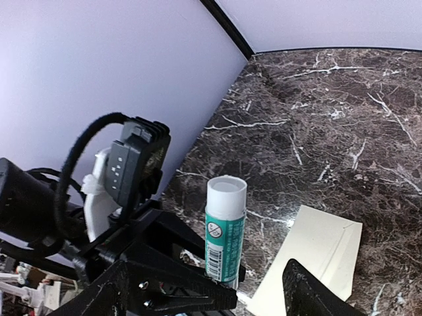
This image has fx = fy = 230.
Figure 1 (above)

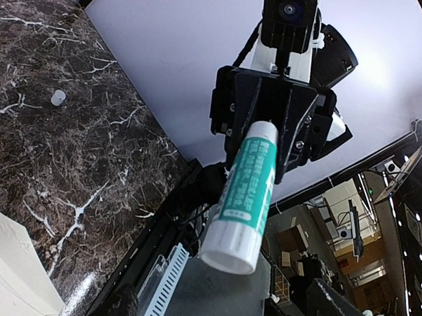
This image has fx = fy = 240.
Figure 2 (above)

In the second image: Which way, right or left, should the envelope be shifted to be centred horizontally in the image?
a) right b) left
a) right
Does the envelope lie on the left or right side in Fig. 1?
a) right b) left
a) right
